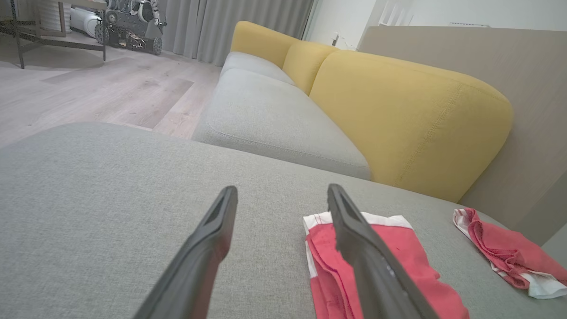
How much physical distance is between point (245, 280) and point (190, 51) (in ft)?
12.384

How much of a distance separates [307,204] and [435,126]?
1.693 ft

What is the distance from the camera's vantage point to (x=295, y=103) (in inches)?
41.25

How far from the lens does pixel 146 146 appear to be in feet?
1.229

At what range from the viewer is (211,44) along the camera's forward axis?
335.9 centimetres

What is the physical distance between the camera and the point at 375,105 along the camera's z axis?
0.891 metres

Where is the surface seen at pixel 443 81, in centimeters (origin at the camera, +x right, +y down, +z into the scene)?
(45.9, -22.3, 66.8)

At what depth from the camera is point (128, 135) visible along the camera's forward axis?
15.53 inches

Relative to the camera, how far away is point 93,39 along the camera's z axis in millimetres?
2509

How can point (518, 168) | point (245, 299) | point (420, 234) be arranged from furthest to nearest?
point (518, 168), point (420, 234), point (245, 299)

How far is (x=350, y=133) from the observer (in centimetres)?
101.1

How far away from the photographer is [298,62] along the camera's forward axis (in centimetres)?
208.6

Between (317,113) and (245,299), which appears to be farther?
(317,113)

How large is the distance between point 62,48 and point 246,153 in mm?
2524

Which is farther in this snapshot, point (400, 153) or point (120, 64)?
point (120, 64)

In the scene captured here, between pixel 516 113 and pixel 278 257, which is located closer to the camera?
pixel 278 257

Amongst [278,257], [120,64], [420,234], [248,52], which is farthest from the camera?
[248,52]

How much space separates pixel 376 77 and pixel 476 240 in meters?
0.720

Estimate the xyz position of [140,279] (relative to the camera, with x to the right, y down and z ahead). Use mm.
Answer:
(-121, 102, 185)

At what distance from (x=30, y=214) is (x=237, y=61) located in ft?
6.233

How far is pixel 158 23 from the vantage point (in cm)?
275.9

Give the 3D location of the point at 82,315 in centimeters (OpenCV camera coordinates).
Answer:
(-14.6, 11.3, 15.2)

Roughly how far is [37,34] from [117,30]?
739 mm
